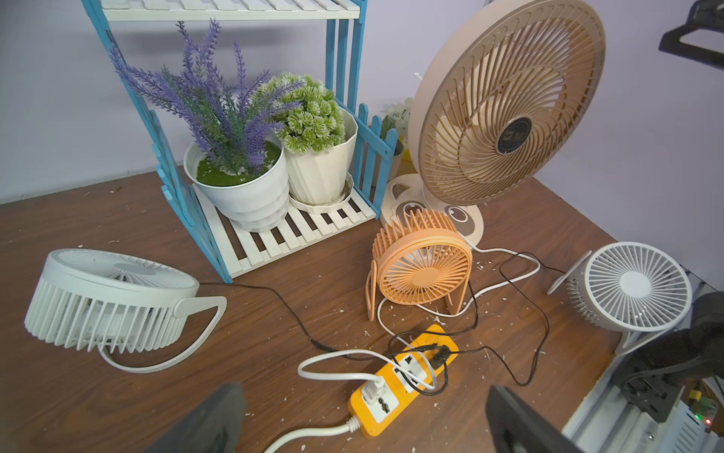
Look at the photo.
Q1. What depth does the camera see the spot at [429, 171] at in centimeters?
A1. The camera is 34.1 centimetres from the spot at [429, 171].

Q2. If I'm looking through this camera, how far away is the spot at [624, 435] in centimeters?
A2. That's 33.7 centimetres.

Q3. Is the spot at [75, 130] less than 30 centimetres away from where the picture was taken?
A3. Nope.

